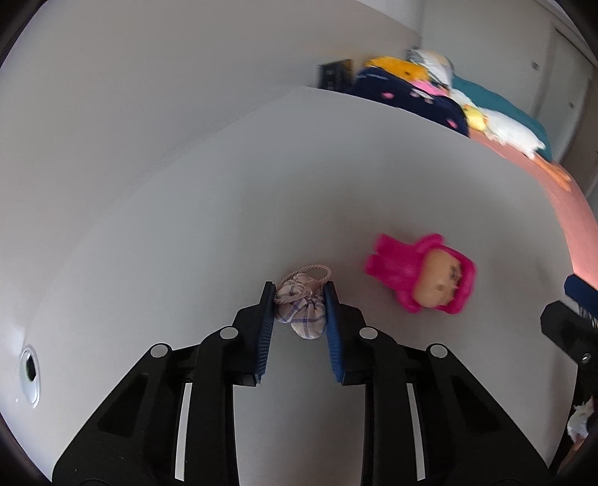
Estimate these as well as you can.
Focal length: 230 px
In the real scene, the white table at <187, 232> and the pink doll toy at <422, 276> are separated by 0.160 m, point to point.
In the real scene, the surface at <199, 319> and the small checked cloth pouch at <302, 310> are separated by 0.067 m, point to point.
From the viewpoint of this photo, the surface at <218, 335> is 0.072 m away.
Relative to the camera, the pink doll toy at <422, 276> sits at a depth of 0.105 m.
Looking at the small checked cloth pouch at <302, 310> and the white table at <187, 232>, what sits nearer the lens is the small checked cloth pouch.
The camera is separated from the surface at <298, 417> by 0.090 m.
Out of the surface at <221, 230> and the surface at <199, 319>, closest to the camera is the surface at <199, 319>.
From the lens, the surface at <372, 311> is about 0.124 m away.
